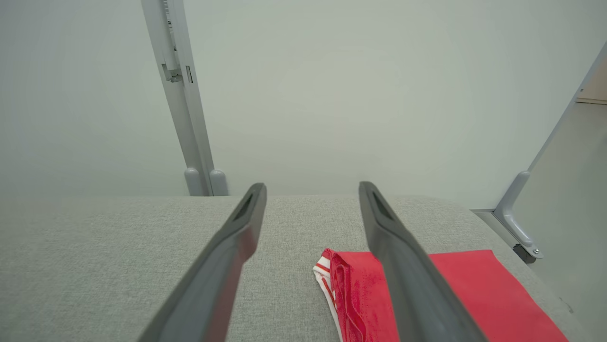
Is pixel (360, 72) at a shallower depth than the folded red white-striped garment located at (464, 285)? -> no
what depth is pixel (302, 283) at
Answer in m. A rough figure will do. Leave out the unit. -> 0.24
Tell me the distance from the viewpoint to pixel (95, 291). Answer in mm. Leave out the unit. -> 217
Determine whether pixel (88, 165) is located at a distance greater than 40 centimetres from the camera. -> yes
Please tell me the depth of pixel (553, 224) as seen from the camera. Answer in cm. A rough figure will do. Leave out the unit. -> 82
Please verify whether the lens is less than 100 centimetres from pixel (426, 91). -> yes
